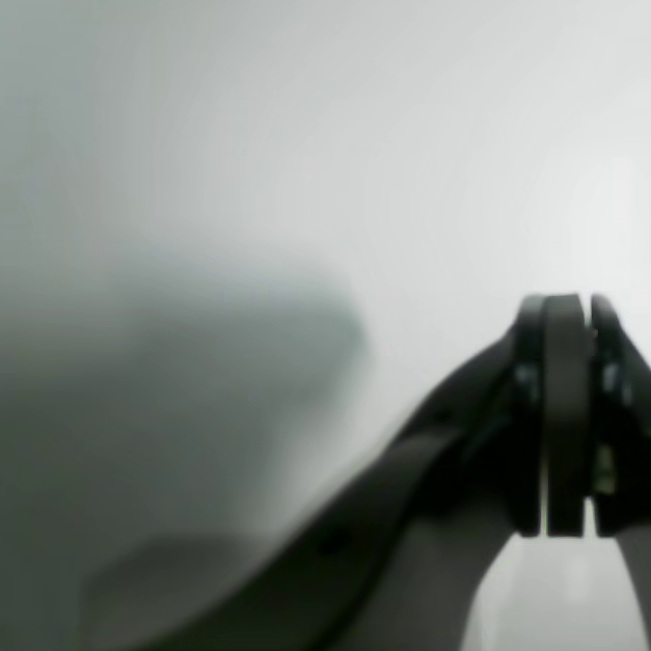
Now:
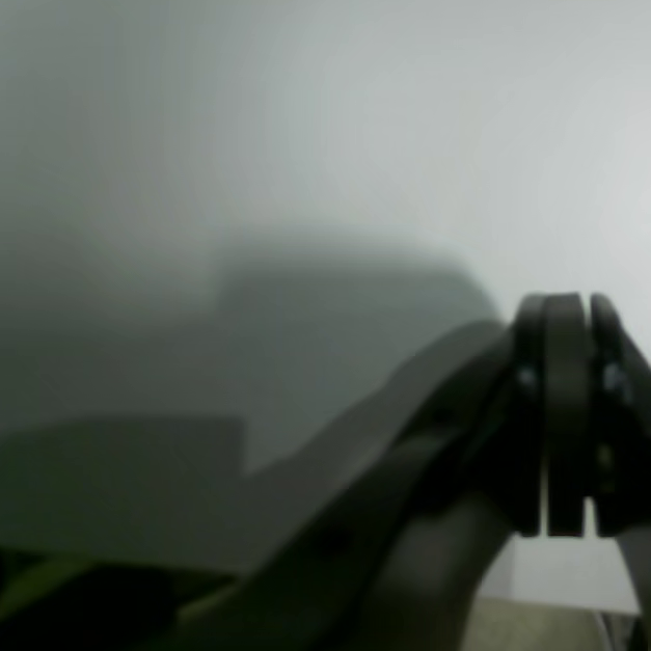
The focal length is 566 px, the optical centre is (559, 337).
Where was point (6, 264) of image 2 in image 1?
out of view
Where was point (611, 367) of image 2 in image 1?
on the gripper
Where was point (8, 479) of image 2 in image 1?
out of view
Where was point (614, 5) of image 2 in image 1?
[292, 270]
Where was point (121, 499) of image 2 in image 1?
out of view
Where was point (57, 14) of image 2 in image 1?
out of view
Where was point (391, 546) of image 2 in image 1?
on the gripper
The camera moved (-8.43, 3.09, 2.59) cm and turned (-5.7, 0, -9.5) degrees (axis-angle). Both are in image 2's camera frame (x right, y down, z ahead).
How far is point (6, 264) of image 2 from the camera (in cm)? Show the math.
Same point in image 1: out of view, so can't triangulate
Depth ~ 12.1 cm
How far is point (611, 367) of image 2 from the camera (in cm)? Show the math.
Same point in image 1: it moves with the camera, so can't triangulate
Depth ~ 9.2 cm
